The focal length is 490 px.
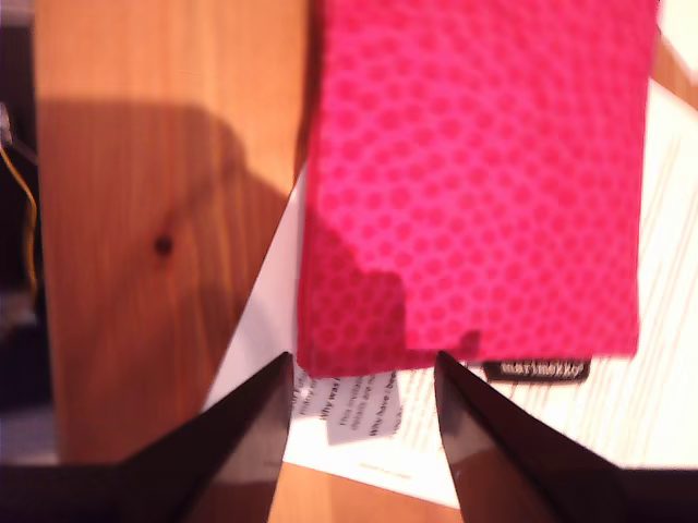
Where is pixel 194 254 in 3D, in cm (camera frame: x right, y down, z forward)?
(-5.4, -0.3, 16.4)

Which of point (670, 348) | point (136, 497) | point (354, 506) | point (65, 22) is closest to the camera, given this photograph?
point (136, 497)

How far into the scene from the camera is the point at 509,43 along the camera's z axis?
0.161 m

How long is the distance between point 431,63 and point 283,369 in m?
0.104

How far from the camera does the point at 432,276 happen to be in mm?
165

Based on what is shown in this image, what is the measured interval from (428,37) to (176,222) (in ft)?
0.326

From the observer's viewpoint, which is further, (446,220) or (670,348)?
(670,348)

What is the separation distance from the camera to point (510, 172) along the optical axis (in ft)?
0.551

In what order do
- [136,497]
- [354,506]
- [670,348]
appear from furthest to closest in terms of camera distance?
1. [670,348]
2. [354,506]
3. [136,497]

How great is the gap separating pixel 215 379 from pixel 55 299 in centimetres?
5.5

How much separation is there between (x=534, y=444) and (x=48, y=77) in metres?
0.163

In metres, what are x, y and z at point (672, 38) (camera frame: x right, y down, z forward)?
(0.151, -0.108, 0.235)

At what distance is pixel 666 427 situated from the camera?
23.9 cm

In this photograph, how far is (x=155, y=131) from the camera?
15.9 cm

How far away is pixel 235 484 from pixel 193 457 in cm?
1.0

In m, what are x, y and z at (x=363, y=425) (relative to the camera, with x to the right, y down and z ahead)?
(0.003, 0.061, 0.186)

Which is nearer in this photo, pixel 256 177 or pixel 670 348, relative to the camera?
pixel 256 177

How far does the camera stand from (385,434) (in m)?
0.189

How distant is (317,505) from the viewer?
0.181 meters

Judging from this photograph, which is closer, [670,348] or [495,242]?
[495,242]

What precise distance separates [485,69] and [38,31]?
0.137 metres

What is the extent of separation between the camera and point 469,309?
0.171m

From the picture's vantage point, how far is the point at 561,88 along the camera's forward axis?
0.168 meters
